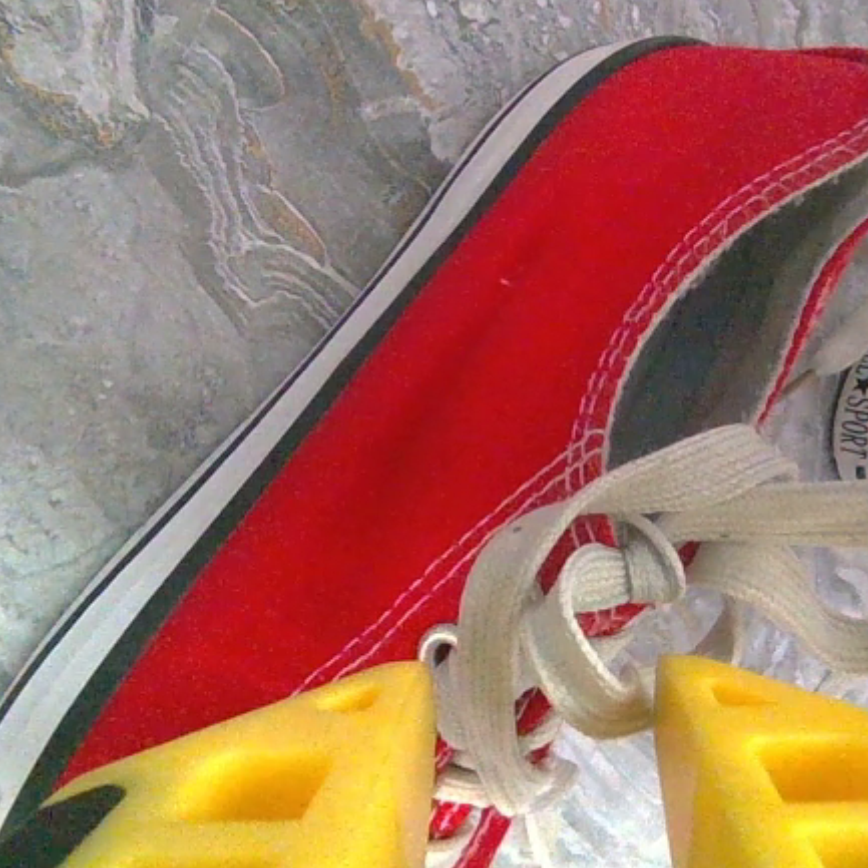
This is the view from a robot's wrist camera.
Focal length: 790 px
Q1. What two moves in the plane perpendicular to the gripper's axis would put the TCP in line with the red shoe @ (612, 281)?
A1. 0.011 m to the right; 0.038 m up

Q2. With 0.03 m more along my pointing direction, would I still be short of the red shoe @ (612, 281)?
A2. yes

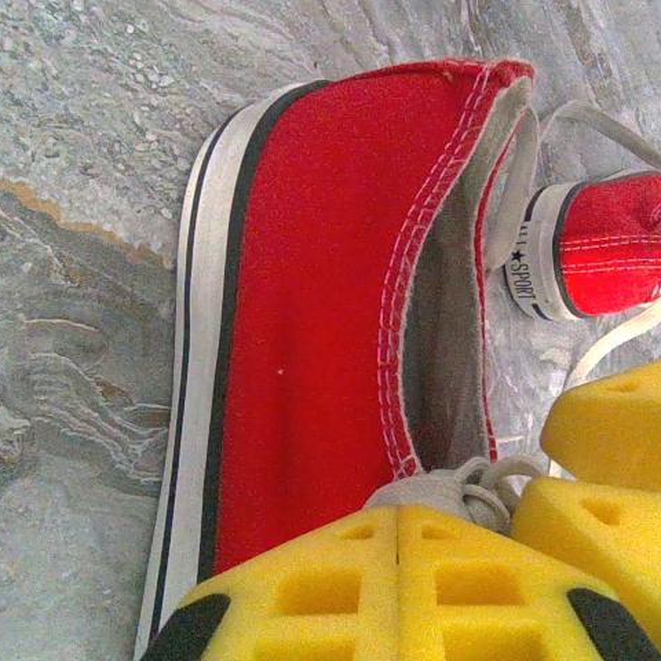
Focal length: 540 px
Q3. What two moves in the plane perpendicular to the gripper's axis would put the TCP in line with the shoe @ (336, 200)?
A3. 0.011 m to the left; 0.048 m up

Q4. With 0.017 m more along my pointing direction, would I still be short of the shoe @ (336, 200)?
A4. yes

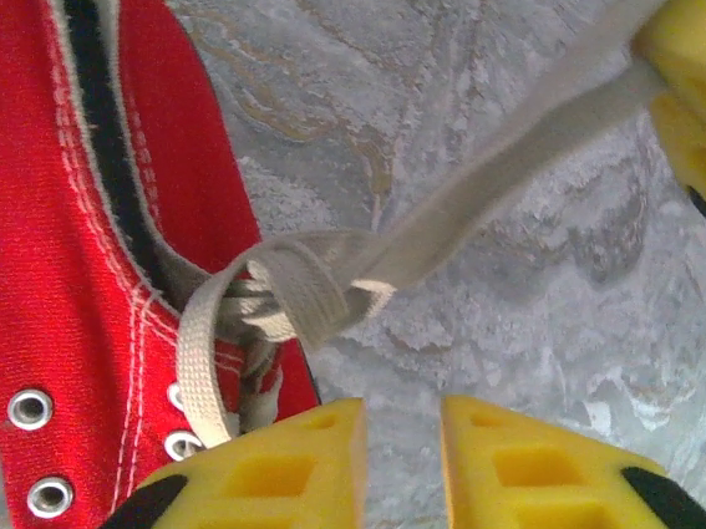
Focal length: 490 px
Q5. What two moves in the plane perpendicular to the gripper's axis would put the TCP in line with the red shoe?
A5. 0.056 m to the left; 0.041 m up

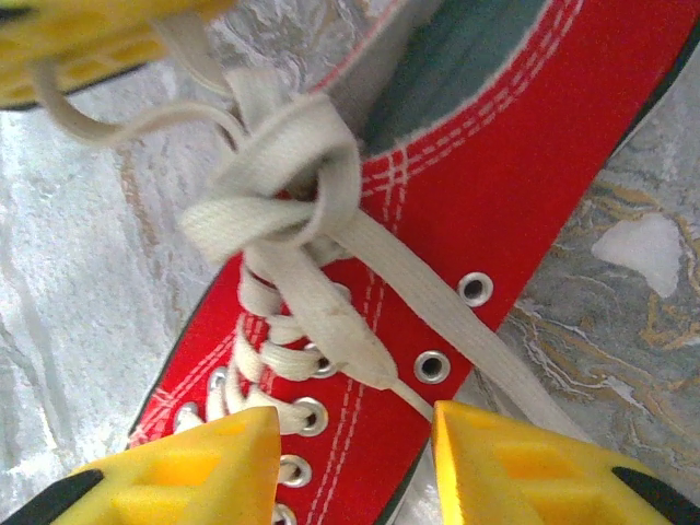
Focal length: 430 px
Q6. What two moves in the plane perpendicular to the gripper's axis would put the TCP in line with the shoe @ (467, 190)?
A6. 0.023 m to the right; 0.048 m up

